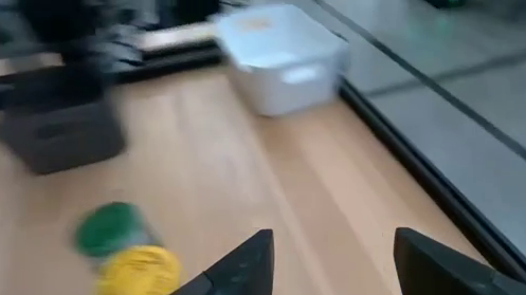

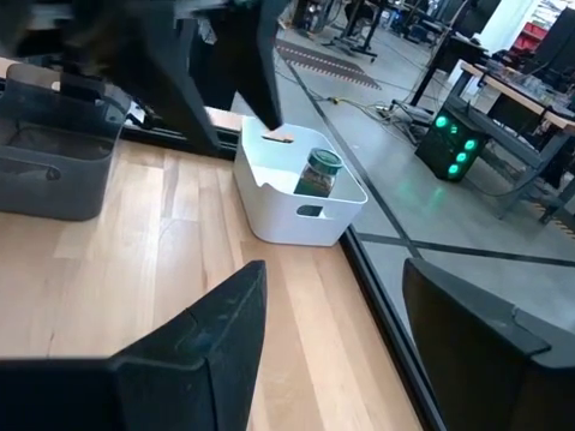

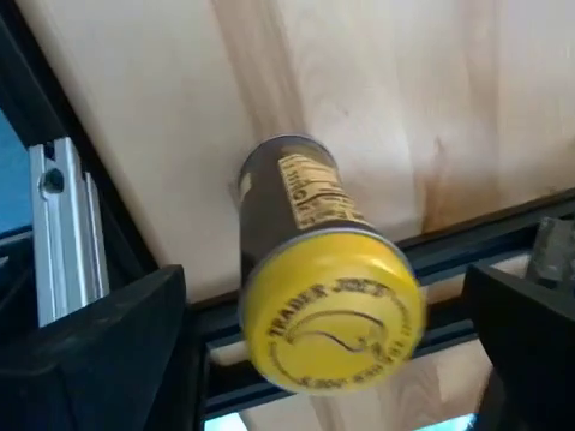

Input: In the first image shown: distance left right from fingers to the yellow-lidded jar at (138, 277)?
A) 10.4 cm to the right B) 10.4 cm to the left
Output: B) 10.4 cm to the left
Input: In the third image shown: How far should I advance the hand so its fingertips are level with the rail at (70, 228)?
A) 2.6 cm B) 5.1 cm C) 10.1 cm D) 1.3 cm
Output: B) 5.1 cm
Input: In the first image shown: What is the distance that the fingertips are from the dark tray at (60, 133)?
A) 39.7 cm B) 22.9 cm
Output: A) 39.7 cm
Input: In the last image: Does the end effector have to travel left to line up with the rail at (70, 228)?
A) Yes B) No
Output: A) Yes
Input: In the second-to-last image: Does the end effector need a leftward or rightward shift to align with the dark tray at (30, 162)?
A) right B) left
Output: B) left
